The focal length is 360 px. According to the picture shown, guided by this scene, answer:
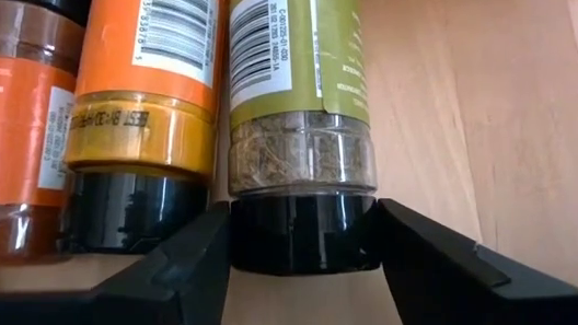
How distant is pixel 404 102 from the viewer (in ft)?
0.47

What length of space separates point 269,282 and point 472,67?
0.379 ft

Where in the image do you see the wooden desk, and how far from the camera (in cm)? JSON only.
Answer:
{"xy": [463, 93], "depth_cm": 14.3}

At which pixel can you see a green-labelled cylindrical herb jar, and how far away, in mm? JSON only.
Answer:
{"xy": [298, 93], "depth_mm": 96}

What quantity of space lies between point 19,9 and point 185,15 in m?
0.06

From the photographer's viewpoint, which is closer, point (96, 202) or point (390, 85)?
point (96, 202)

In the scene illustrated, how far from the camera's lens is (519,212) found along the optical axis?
0.434ft

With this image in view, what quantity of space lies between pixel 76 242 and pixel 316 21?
90 millimetres

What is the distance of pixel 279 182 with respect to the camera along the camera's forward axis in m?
0.09

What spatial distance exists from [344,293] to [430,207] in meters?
0.04

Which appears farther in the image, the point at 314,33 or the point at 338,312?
the point at 338,312

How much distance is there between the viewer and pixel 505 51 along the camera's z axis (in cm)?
14.6

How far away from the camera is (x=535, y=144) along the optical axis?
0.14 metres

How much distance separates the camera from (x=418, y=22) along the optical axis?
15.0 centimetres

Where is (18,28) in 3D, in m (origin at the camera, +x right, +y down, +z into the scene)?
(-0.085, -0.042, 0.105)

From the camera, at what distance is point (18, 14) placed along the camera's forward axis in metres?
0.11

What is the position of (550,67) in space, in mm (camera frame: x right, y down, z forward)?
(102, -37, 144)

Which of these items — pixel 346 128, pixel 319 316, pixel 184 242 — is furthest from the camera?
pixel 319 316

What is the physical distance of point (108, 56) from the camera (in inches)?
3.89
